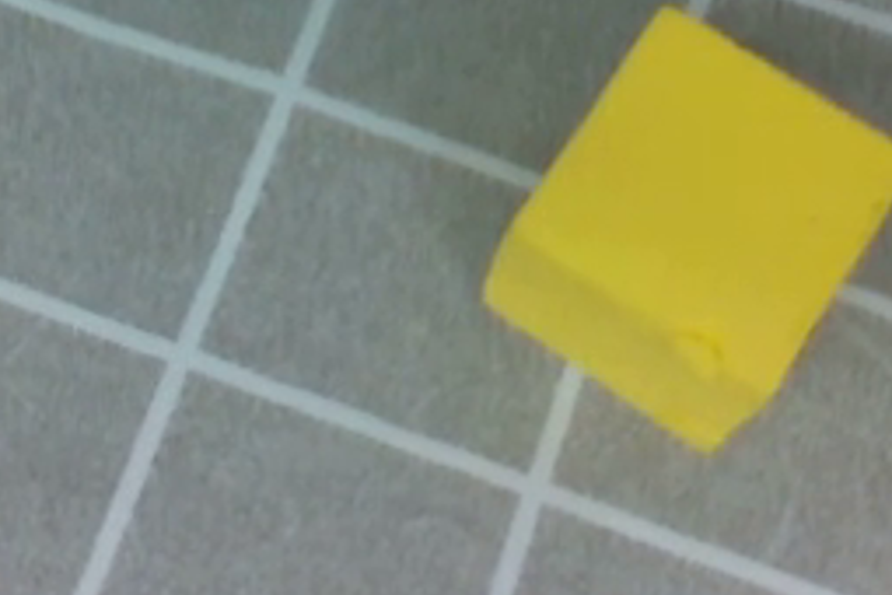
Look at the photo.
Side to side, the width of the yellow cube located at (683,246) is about 3.4 centimeters.
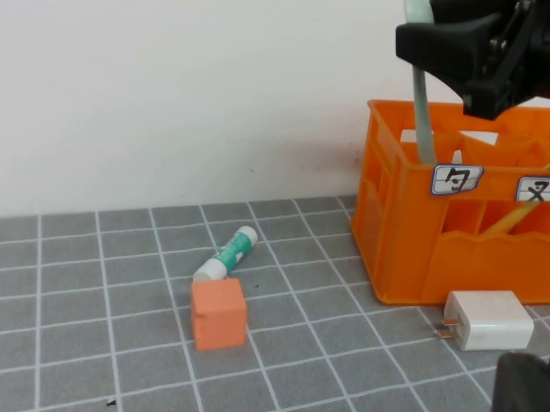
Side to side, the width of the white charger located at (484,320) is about 4.7 centimeters.
